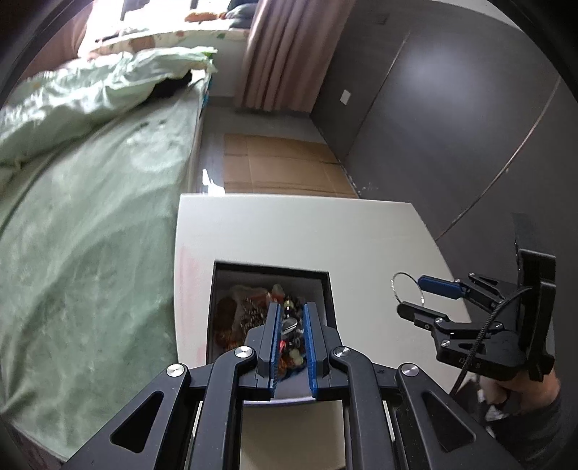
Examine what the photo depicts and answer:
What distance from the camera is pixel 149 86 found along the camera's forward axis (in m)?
0.378

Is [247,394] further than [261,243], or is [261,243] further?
[261,243]

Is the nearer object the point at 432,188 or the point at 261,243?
the point at 261,243

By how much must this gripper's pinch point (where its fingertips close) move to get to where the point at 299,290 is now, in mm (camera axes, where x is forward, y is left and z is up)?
(76, -8, -1)

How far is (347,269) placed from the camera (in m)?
0.286

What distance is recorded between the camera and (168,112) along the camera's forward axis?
411 mm

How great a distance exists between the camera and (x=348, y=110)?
1.115m

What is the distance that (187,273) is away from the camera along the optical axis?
223 mm

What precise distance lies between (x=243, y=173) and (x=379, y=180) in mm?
656

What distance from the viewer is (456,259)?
0.617 m

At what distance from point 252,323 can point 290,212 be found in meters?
0.176

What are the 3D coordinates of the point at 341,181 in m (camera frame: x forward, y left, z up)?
(1.175, -0.281, 0.390)

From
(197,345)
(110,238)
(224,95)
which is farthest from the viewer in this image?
(224,95)

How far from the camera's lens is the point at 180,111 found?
42.9 cm

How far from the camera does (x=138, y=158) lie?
302 millimetres

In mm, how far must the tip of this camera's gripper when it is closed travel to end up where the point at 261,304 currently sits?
70

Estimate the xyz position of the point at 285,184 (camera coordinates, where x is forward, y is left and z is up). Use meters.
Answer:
(1.034, 0.025, 0.319)

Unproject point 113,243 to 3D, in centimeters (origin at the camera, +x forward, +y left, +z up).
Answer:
(20.9, 21.7, 0.9)

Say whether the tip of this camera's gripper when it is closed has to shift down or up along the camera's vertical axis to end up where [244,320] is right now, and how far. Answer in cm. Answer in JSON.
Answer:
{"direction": "down", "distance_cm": 2.7}

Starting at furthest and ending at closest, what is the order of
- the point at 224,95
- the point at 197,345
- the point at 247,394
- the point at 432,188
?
the point at 224,95, the point at 432,188, the point at 197,345, the point at 247,394

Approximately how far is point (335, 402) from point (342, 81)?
158.8cm

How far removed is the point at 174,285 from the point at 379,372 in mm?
210

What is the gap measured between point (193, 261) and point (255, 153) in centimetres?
105.7

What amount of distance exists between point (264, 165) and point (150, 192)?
894 millimetres

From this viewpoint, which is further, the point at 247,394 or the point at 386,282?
the point at 386,282

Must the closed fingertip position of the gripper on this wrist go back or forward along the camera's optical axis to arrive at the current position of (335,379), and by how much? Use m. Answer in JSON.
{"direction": "back", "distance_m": 0.060}

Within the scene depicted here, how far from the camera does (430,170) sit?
2.257 ft
